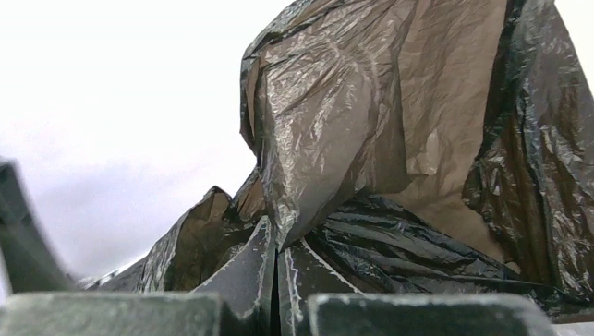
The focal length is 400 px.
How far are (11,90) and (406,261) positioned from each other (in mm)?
651

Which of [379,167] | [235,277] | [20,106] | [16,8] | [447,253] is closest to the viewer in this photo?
[235,277]

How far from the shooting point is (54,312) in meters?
0.03

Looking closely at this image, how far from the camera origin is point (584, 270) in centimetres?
15.1

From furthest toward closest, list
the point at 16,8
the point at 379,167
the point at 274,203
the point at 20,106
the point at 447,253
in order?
1. the point at 20,106
2. the point at 16,8
3. the point at 447,253
4. the point at 379,167
5. the point at 274,203

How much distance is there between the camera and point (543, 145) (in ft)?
0.49

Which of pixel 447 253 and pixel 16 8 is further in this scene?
pixel 16 8

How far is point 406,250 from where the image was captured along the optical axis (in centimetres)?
15.8

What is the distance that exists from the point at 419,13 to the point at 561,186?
83 mm

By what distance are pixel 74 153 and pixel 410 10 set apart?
0.69 metres

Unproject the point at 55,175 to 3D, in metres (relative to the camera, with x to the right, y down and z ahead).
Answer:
(-0.419, 0.014, 0.674)

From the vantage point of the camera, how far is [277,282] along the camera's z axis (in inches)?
3.48

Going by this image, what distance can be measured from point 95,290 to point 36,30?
47.7 cm

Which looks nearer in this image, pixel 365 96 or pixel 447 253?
pixel 365 96

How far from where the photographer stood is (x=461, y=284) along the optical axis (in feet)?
0.52

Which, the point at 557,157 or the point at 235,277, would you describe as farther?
the point at 557,157

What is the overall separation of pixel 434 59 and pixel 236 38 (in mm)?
658

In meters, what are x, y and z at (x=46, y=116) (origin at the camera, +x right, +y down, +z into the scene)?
(-0.402, -0.082, 0.623)

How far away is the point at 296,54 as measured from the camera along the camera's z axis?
0.12m

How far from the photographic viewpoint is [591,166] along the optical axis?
5.74 inches

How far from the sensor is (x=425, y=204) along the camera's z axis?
15.5cm

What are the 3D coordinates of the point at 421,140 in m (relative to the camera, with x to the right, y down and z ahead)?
(0.044, -0.010, 0.143)

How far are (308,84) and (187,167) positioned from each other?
731 mm
